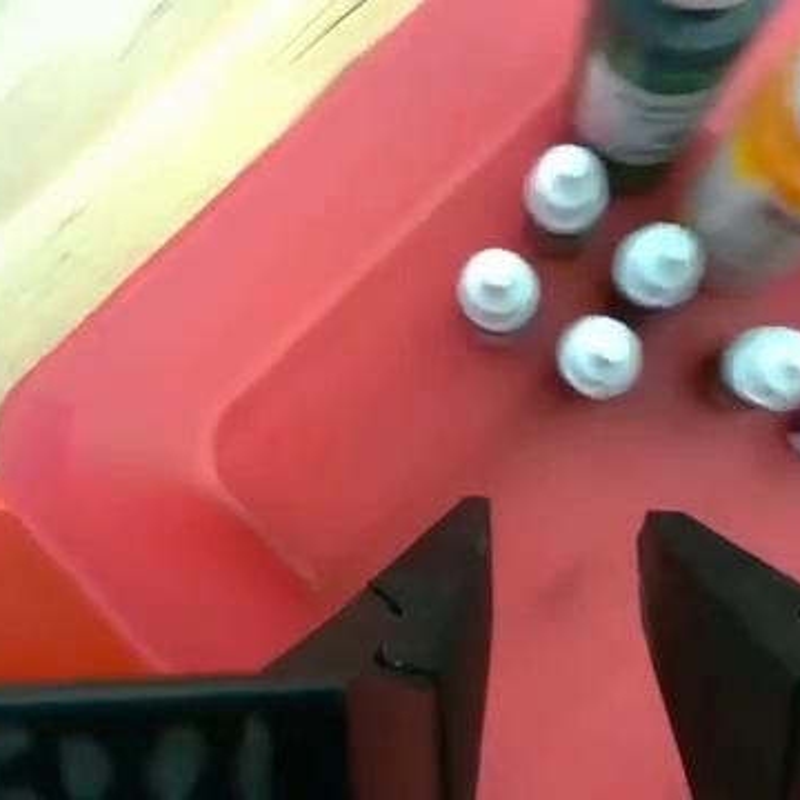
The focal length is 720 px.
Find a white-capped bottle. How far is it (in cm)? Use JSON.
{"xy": [598, 347], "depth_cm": 15.6}
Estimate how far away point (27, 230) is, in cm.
20.3
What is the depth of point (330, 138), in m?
0.201
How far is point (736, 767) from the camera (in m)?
0.072
